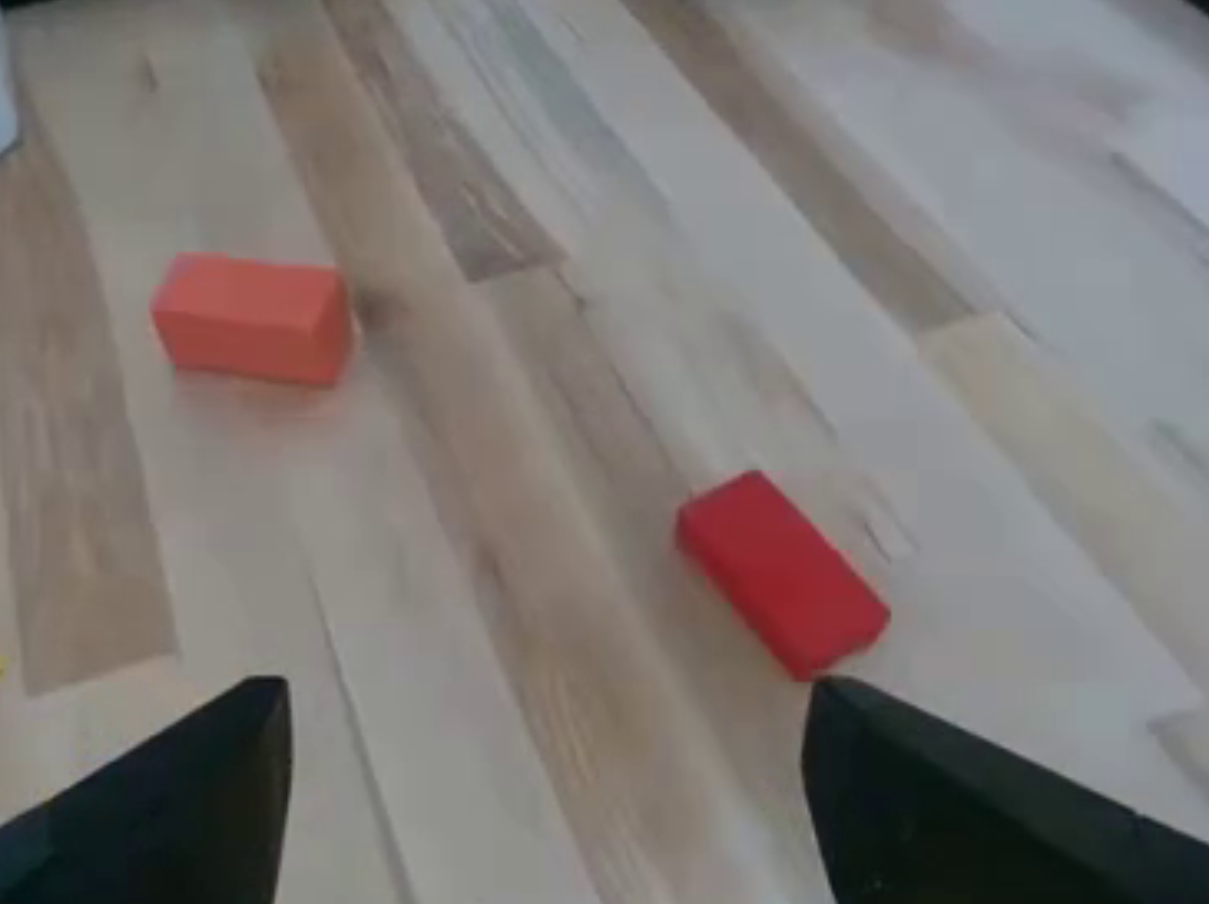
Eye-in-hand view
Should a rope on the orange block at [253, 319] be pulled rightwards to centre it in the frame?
yes
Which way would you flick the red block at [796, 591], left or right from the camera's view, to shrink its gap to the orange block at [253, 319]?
left
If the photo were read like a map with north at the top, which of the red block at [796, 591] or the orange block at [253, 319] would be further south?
the red block
